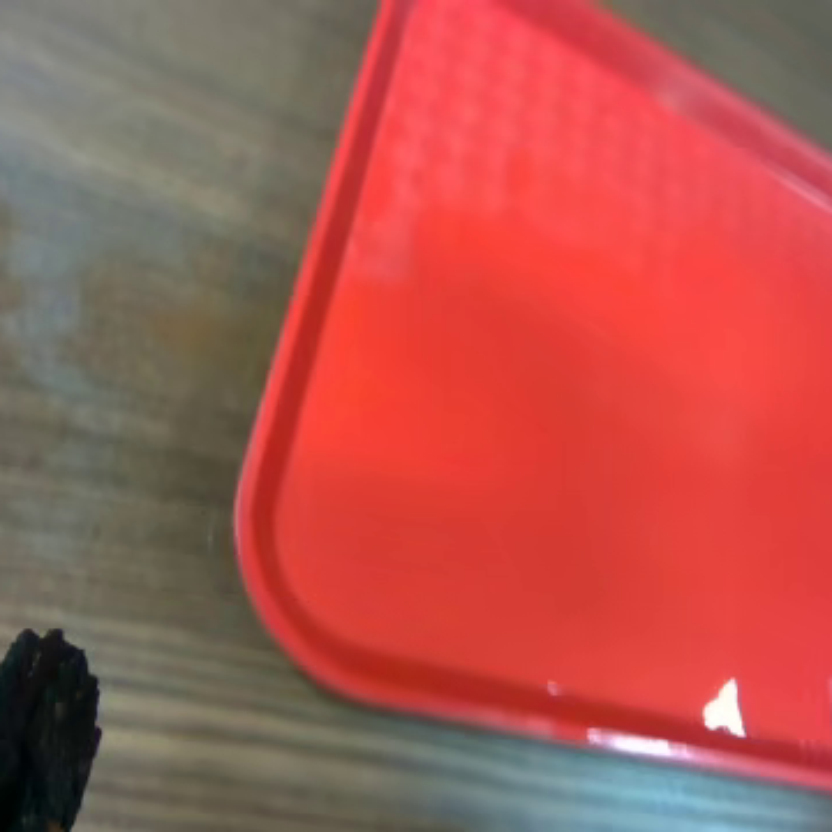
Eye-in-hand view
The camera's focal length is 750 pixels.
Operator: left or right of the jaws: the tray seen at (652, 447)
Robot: right
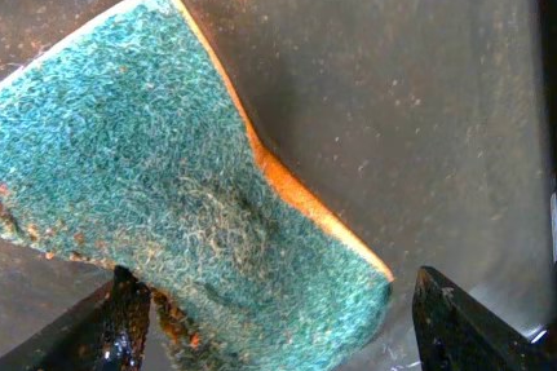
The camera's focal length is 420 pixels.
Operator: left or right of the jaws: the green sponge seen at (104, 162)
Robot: left
